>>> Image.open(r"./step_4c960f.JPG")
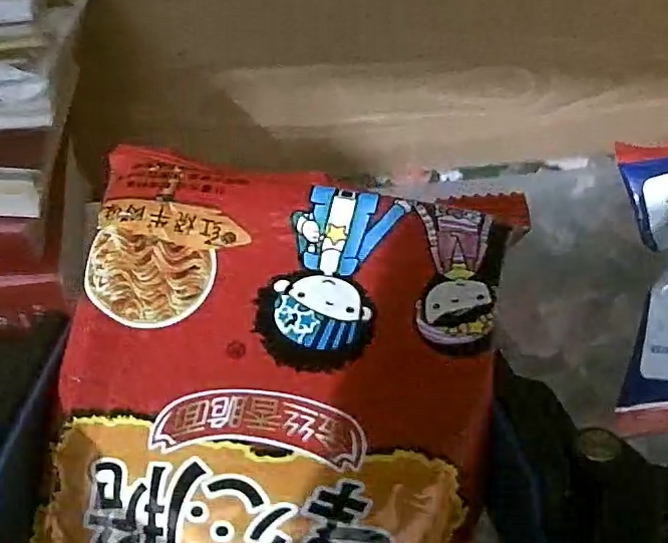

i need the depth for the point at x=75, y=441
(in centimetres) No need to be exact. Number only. 9
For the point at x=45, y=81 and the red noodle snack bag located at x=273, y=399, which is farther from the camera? point at x=45, y=81
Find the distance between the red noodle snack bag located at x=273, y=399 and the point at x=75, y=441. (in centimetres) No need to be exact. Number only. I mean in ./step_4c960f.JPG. 3
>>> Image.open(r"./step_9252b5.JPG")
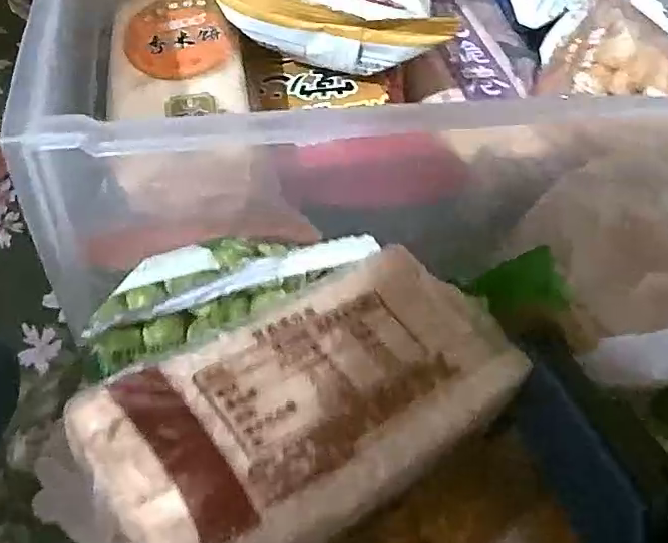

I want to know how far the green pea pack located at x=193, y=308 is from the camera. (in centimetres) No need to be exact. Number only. 10
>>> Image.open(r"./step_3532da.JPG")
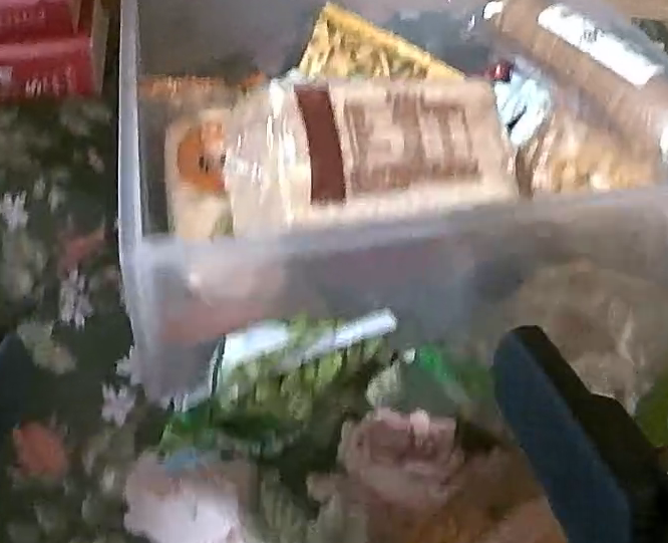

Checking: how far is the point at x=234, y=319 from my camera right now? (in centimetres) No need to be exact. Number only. 17
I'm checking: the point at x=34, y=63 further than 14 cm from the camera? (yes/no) yes
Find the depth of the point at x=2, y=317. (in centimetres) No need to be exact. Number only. 20
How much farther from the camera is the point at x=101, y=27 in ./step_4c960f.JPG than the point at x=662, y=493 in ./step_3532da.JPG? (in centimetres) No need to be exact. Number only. 17
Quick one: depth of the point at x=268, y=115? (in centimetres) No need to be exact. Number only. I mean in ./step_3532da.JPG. 15
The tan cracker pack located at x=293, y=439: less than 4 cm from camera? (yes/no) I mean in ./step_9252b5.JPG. no
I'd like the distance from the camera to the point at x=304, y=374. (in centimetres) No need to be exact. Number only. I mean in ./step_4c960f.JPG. 9
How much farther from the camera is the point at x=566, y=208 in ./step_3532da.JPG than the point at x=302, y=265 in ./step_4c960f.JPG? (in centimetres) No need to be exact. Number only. 7
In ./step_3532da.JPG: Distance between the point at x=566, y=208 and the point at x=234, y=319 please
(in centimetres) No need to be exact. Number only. 10
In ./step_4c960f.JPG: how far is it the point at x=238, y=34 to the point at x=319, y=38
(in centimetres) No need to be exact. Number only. 4
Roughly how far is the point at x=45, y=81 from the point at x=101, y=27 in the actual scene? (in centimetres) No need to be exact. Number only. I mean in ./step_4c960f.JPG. 10
